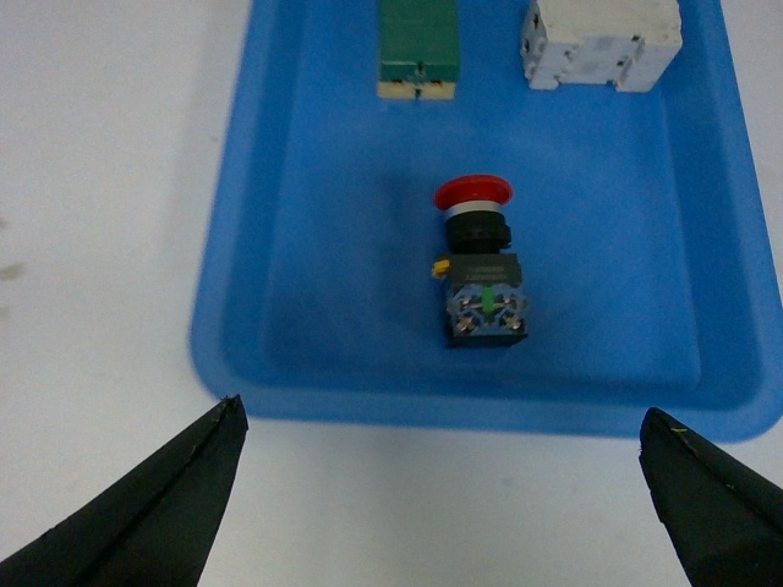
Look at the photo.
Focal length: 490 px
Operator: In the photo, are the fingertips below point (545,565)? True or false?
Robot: False
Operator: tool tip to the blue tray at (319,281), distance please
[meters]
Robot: Approximately 0.160 meters
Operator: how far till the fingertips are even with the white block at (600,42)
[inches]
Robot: Approximately 8.8 inches
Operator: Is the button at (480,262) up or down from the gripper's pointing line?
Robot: Down
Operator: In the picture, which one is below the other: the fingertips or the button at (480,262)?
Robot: The fingertips
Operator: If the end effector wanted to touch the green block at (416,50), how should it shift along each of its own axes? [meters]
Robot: 0.006 meters to the right, 0.055 meters up and 0.222 meters forward
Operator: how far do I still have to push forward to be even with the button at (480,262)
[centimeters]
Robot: Approximately 12.2 centimeters
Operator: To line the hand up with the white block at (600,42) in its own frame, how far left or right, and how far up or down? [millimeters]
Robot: 106 millimeters to the right and 59 millimeters up
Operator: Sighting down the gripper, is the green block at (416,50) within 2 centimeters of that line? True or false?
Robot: False
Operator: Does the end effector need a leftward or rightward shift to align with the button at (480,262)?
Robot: Right
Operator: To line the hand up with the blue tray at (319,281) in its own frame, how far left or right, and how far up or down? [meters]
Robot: 0.045 meters to the left and 0.048 meters down
